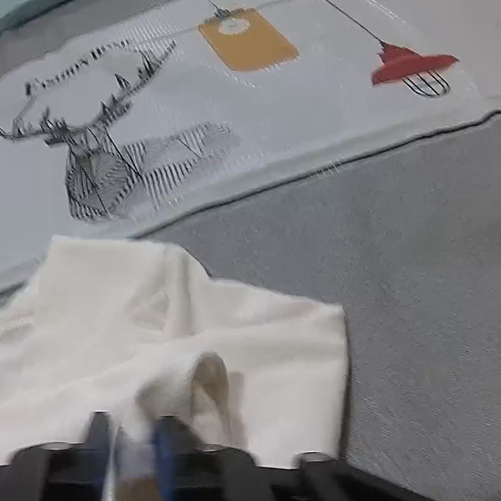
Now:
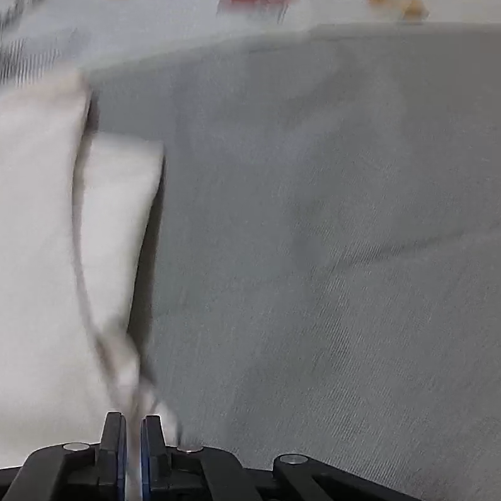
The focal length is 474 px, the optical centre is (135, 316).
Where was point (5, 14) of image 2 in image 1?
[109, 102]
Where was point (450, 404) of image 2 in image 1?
out of view
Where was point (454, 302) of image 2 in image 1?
out of view
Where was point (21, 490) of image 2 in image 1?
on the gripper
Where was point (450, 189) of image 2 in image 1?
out of view
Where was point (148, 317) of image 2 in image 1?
out of view
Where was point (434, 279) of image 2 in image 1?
out of view
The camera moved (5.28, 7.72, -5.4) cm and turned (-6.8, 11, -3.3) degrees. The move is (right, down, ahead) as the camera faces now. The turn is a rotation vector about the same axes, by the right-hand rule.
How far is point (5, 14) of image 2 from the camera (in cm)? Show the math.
Match in image 1: (109, 102)
Lens distortion: too large to triangulate
Depth: about 39.3 cm
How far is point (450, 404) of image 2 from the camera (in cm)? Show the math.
Match in image 1: out of view, so can't triangulate
Depth: about 18.8 cm
